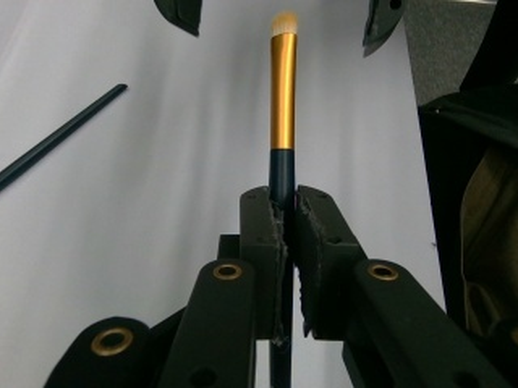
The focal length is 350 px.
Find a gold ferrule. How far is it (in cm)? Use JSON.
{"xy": [284, 41], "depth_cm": 8.7}
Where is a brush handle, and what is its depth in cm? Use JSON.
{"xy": [13, 172], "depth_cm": 20.9}
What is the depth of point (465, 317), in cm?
26.8
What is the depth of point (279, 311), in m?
0.080
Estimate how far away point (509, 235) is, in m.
0.279
